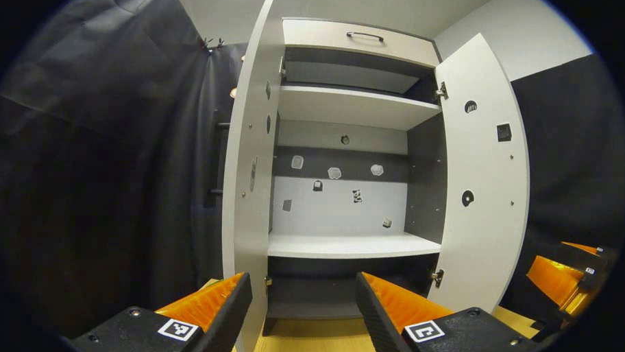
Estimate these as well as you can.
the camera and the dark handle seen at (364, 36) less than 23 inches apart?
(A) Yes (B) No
A
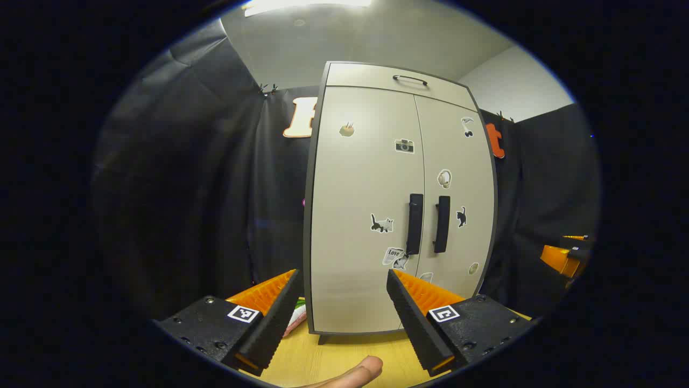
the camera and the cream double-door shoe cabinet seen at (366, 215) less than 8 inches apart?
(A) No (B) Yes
A
